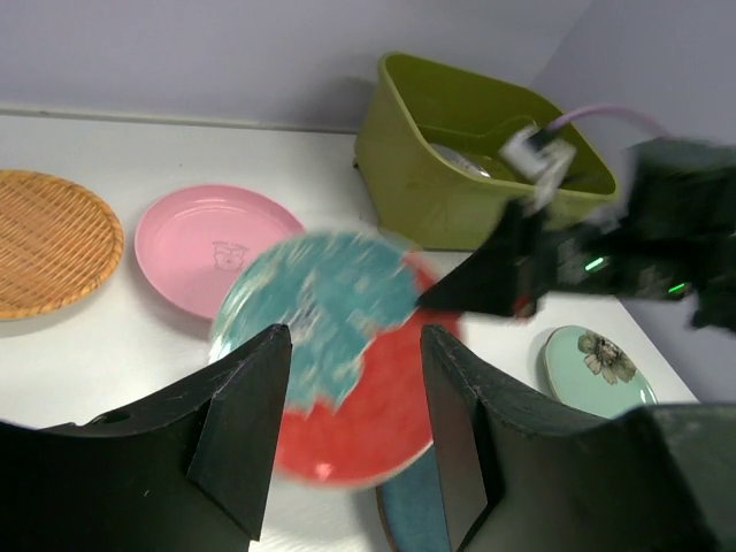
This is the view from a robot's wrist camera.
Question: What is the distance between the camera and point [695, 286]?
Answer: roughly 32.3 centimeters

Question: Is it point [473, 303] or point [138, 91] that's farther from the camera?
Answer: point [138, 91]

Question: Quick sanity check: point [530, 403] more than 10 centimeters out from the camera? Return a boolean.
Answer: false

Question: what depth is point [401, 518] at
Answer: roughly 40.8 centimeters

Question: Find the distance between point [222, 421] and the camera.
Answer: roughly 8.3 centimeters

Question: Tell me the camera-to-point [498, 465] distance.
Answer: roughly 6.2 centimeters

